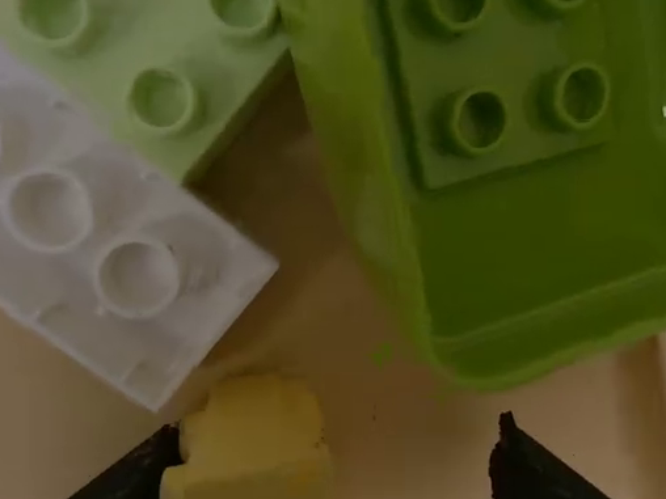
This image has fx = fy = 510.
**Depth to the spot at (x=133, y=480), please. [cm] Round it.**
7cm

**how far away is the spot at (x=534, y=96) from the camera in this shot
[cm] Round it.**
8cm

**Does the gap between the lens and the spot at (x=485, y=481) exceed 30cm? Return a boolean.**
False

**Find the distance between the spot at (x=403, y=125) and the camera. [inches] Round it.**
3in

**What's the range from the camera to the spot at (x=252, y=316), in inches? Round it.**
4in

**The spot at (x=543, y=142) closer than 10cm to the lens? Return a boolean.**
True

